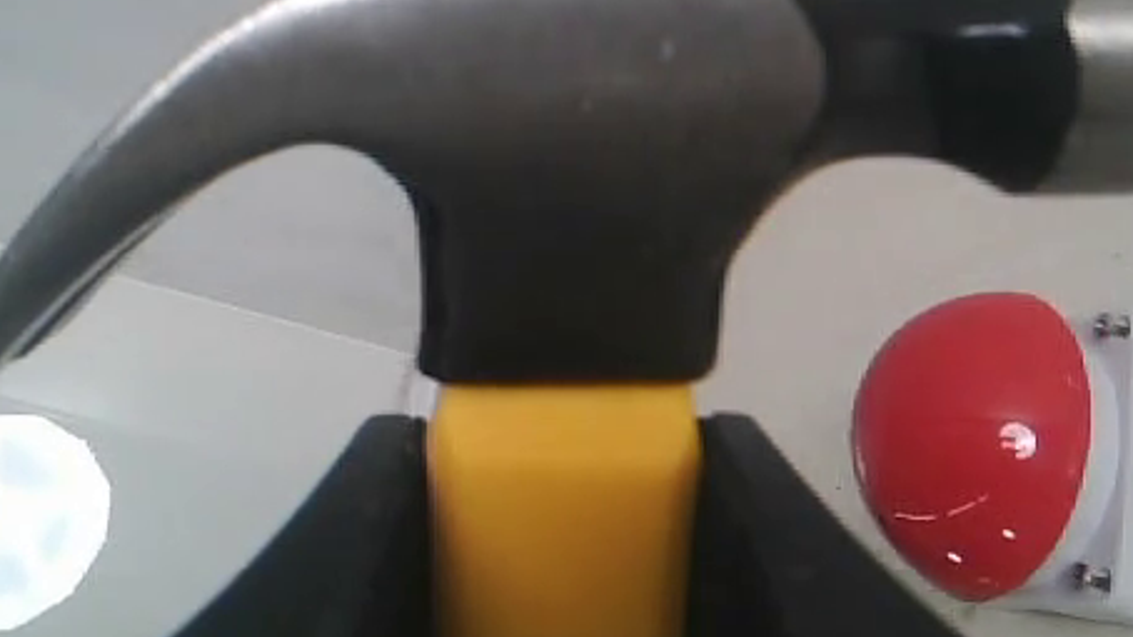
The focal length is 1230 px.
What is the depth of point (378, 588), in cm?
8.8
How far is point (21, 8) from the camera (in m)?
0.95
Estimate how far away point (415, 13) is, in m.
0.09
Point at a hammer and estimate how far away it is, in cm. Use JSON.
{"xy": [592, 108], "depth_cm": 8.6}
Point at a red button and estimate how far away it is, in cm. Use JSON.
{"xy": [969, 440], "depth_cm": 34.8}
